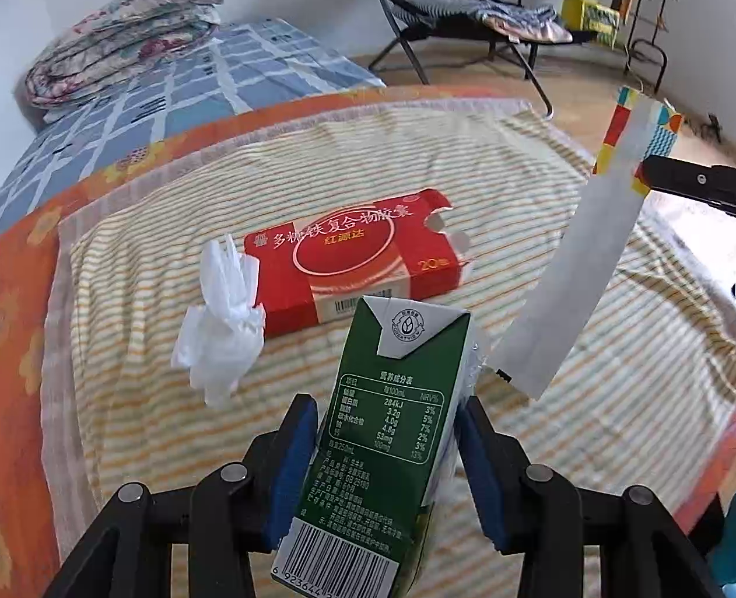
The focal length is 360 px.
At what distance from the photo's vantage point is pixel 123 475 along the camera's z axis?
163mm

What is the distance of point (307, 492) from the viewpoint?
0.100 meters

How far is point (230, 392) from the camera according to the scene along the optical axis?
19.2 cm

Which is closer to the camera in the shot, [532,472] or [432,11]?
[532,472]

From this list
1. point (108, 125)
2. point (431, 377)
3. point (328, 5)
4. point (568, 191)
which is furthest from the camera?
point (328, 5)

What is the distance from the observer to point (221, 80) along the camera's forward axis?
628mm

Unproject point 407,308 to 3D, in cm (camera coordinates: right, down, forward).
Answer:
(1.3, 0.3, 11.6)

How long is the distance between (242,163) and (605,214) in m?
0.325

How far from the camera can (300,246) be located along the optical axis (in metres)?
0.234

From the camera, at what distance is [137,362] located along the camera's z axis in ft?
0.683

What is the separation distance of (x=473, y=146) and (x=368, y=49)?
1.596m

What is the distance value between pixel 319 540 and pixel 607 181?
22.4 centimetres

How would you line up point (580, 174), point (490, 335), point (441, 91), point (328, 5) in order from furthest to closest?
point (328, 5), point (441, 91), point (580, 174), point (490, 335)

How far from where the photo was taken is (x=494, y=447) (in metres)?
0.084

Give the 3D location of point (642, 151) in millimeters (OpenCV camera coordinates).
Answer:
(156, -87, 149)

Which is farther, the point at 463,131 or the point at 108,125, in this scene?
the point at 108,125

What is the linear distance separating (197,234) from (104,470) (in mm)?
199

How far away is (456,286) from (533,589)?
0.687 feet

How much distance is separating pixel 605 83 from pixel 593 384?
7.731 feet

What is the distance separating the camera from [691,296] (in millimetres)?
242

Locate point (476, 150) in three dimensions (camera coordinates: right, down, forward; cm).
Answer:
(11.6, -16.1, 35.4)

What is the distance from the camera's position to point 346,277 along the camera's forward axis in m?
0.219

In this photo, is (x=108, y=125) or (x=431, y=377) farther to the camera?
(x=108, y=125)
